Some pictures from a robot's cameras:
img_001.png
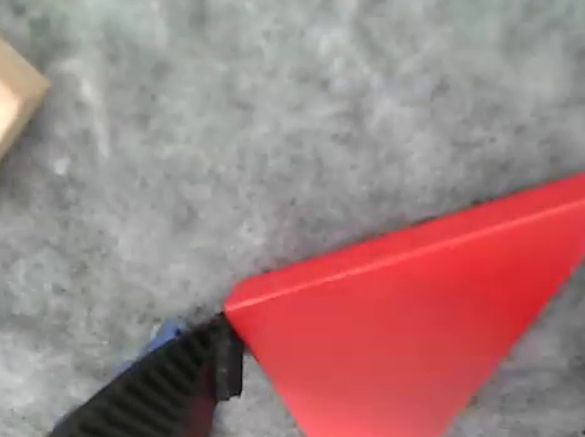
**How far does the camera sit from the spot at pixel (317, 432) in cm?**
12.5 cm.

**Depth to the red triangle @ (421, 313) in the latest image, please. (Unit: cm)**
10.3 cm.

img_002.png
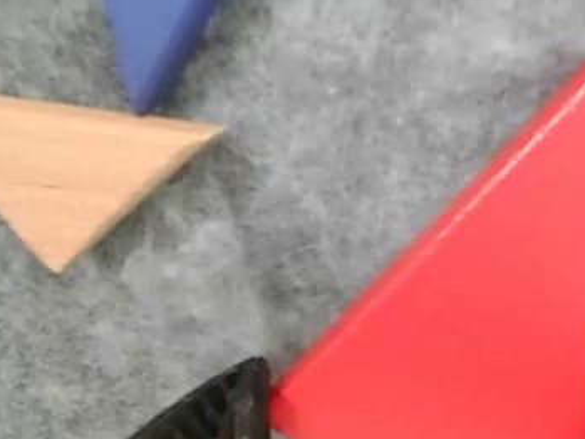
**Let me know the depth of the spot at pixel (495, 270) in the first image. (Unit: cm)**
9.7 cm.

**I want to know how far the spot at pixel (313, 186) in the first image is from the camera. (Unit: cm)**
10.4 cm.

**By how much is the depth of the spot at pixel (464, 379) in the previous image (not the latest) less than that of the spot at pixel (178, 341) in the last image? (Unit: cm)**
2.8 cm.

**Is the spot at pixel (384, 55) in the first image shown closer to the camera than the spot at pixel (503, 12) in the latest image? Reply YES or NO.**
YES.

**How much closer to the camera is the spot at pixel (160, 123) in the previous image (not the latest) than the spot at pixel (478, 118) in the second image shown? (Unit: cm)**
2.2 cm.

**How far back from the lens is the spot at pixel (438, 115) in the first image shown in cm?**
9.7 cm.

